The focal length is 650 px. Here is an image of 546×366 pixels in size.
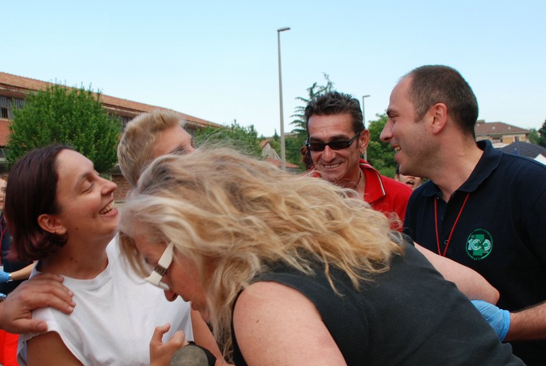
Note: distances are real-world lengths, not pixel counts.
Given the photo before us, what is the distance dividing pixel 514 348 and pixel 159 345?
4.98 ft

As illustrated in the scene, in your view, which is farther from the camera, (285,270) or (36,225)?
(36,225)

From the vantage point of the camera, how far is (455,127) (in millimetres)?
3008

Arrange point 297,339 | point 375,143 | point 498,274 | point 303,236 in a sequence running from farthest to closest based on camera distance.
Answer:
1. point 375,143
2. point 498,274
3. point 303,236
4. point 297,339

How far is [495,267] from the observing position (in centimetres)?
269

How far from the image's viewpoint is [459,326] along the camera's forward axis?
1.52 m

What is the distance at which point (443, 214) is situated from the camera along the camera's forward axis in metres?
2.97

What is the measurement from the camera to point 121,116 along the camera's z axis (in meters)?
41.2

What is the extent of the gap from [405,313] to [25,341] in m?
1.33

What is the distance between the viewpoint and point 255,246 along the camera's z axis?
151cm

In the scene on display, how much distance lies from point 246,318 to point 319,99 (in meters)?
3.07

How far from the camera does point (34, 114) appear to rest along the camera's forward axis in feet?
92.2

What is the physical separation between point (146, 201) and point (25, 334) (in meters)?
0.81

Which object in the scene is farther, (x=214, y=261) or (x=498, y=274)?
(x=498, y=274)

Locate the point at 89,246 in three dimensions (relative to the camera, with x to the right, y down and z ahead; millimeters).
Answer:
(-679, 236, 2389)

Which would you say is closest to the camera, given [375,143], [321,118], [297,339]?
[297,339]

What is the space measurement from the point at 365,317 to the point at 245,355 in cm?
28

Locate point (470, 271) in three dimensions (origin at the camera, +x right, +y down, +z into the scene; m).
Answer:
(0.71, 0.32, 2.33)

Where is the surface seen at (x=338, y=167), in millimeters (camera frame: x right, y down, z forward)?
(405, -90, 4091)

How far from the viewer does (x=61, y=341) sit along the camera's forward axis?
207 centimetres

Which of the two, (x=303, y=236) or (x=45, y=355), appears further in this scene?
(x=45, y=355)

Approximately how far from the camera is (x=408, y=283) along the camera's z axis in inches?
60.3

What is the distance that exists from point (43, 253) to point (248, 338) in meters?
1.24
